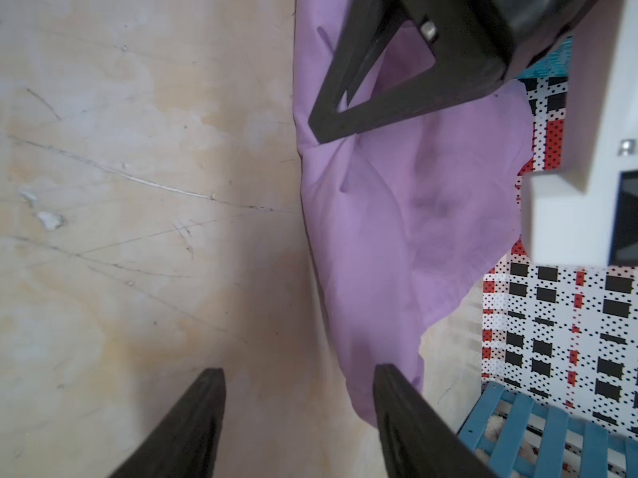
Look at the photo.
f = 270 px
From the viewpoint of this photo, the spot at column 593, row 85 is 10.0 cm away.
The crate near column 574, row 420 is at a depth of 42.5 cm.
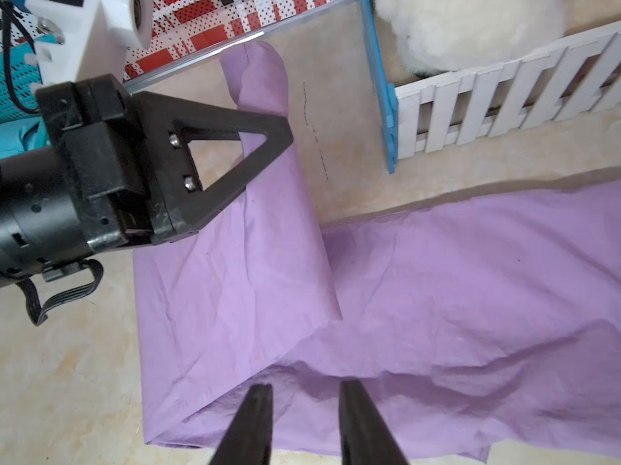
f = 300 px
From the viewpoint of this photo, the spot at column 455, row 345 is 29.4 cm away.
The spot at column 174, row 128 is at a depth of 15.7 cm.
